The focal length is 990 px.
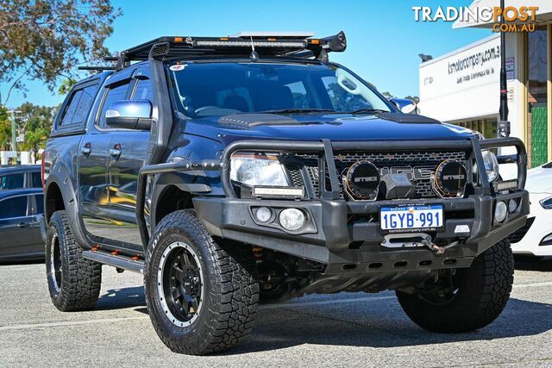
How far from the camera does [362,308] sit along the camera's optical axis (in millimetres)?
7949

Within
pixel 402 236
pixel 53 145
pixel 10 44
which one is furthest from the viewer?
pixel 10 44

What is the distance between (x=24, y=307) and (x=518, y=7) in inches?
737

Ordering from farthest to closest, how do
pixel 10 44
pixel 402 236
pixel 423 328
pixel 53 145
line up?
1. pixel 10 44
2. pixel 53 145
3. pixel 423 328
4. pixel 402 236

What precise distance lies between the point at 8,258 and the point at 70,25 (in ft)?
65.4

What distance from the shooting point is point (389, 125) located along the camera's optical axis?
5883 mm

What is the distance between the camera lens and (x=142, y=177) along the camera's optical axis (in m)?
6.46

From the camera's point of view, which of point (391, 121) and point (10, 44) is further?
point (10, 44)

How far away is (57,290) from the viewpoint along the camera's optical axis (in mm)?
8500

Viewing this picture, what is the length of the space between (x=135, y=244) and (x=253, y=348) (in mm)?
1446

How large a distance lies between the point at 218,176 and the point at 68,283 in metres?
3.02

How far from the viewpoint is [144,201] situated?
21.5 ft

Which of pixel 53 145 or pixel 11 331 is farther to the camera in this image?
pixel 53 145

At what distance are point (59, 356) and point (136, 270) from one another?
2.83ft

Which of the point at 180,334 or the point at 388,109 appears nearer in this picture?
the point at 180,334

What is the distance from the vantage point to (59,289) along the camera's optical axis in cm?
849

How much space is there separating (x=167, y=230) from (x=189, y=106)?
1.02 metres

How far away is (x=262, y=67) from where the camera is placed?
7.08 m

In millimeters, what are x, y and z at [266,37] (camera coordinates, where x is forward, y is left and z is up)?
(7430, 74, 1098)

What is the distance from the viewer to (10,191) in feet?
49.2

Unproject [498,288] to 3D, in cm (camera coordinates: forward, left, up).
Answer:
(634, -142, -67)

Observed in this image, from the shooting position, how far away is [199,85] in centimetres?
673

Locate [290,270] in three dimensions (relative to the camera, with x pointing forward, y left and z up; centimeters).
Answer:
(585, -8, -51)
